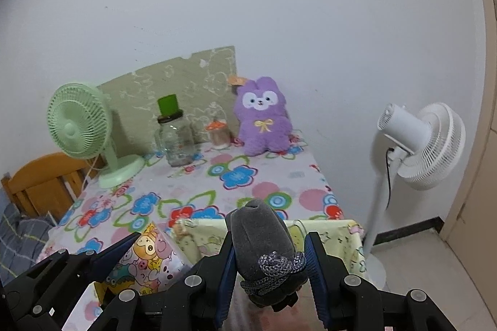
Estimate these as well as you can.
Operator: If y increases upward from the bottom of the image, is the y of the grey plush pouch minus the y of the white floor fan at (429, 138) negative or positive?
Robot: negative
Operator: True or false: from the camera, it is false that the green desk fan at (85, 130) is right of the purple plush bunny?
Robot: true
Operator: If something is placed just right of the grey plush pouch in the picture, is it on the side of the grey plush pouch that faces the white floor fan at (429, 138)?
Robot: yes
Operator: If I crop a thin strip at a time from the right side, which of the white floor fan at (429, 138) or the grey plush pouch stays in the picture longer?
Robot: the grey plush pouch
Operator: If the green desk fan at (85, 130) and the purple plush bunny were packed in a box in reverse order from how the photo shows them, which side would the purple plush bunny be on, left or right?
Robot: left
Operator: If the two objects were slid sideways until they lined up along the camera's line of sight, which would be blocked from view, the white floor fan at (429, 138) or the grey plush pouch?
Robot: the white floor fan
